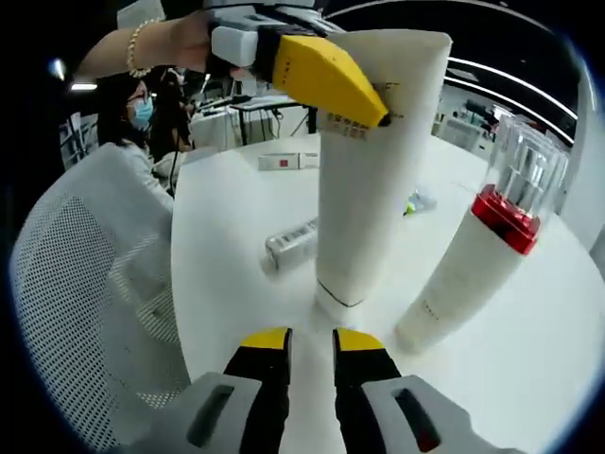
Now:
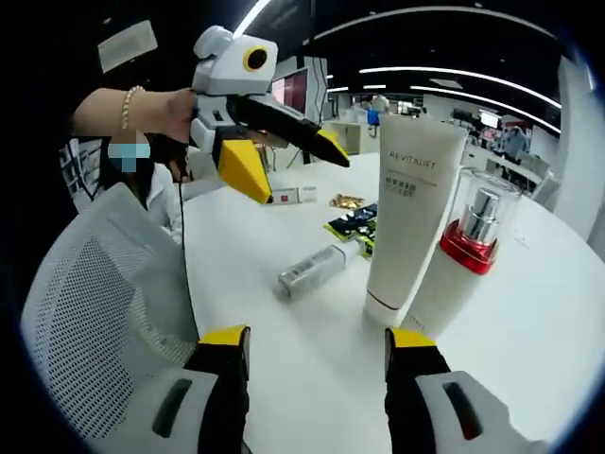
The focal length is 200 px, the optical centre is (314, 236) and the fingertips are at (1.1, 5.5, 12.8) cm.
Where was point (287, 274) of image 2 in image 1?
[276, 241]
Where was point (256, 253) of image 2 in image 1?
[246, 218]
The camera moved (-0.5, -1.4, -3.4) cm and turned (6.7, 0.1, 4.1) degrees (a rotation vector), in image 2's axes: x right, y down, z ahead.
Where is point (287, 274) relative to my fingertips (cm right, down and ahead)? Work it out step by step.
Match in image 1: (276, 241)
Lens distortion: small
Without the rotation = (276, 241) rotated by (-6.7, -0.1, -4.1) degrees = (277, 267)
Parallax in x = 277 - 287 = -10 px
Pixels from centre = 277 - 314 = -37 px
Depth = (focal length * move right - pixels from centre * move ahead) / parallax = (200 * (-0.5) - (-37) * (-3.4)) / (-10) = (-100 - 125.8) / (-10) = -225.8 / (-10) = 22.6 cm
Right of the camera = (x - centre x) * depth / focal length = (287 - 314) * 22.6 / 200 = -3.1 cm
Down from the camera = (y - centre y) * depth / focal length = (274 - 236) * 22.6 / 200 = 4.3 cm
From the fingertips = (right, down, depth) - fingertips = (-3.1, 4.3, 22.6) - (1.1, 5.5, 12.8) = (-4.2, -1.2, 9.8) cm
Between the fingers? no
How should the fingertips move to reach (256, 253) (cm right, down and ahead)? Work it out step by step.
Match in image 1: (246, 218)
Lens distortion: small
Without the rotation = (246, 218) rotated by (-6.7, -0.1, -4.1) degrees = (245, 246)
Parallax in x = 245 - 256 = -11 px
Pixels from centre = 245 - 314 = -69 px
Depth = (focal length * move right - pixels from centre * move ahead) / parallax = (200 * (-0.5) - (-69) * (-3.4)) / (-11) = (-100 - 234.6) / (-11) = -334.6 / (-11) = 30.4 cm
Right of the camera ~ -9.1 cm
Down from the camera ~ 2.6 cm
From the fingertips = (right, down, depth) - fingertips = (-9.1, 2.6, 30.4) - (1.1, 5.5, 12.8) = (-10.2, -2.9, 17.6) cm
Between the fingers? no
